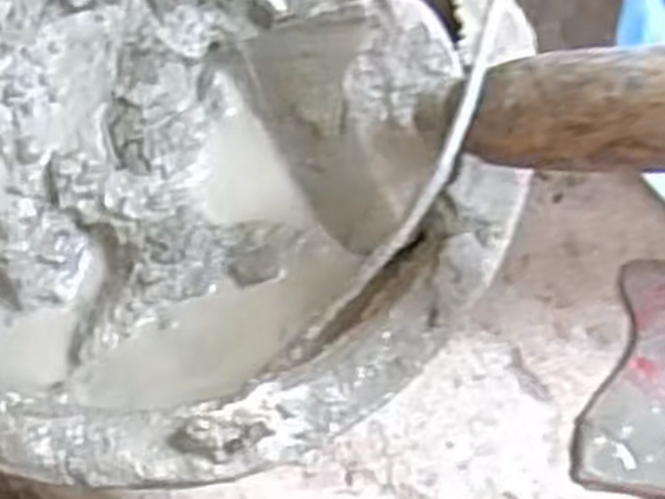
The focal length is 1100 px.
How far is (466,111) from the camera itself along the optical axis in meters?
0.289

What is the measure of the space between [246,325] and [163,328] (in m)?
0.029

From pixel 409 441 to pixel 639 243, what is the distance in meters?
0.146

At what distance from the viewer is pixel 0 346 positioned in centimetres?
38.1

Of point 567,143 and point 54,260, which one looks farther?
point 54,260

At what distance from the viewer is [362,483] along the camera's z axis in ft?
1.599

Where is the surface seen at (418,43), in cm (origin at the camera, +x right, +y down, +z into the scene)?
(2.9, -7.0, 37.3)

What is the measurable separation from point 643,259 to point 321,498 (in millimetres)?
187

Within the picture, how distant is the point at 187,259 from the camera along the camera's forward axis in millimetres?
384

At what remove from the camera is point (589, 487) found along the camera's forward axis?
48.4 centimetres

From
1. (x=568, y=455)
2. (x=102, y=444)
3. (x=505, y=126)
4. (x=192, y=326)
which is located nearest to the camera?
(x=505, y=126)

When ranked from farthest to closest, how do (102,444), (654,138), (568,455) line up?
(568,455) > (102,444) > (654,138)

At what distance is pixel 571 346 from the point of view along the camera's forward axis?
51.0 cm

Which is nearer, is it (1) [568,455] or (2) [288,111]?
(2) [288,111]

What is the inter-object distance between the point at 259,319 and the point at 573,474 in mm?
178

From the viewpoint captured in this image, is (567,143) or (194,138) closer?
(567,143)

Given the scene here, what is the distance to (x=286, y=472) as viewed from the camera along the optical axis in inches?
19.25

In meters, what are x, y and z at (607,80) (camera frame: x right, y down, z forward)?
(0.067, -0.041, 0.274)

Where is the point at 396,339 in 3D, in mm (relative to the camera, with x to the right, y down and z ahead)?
(19, 27, 339)

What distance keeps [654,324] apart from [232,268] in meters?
0.221

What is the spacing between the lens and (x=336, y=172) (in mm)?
394

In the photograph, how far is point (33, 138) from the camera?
403 mm

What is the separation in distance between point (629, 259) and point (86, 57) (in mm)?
270
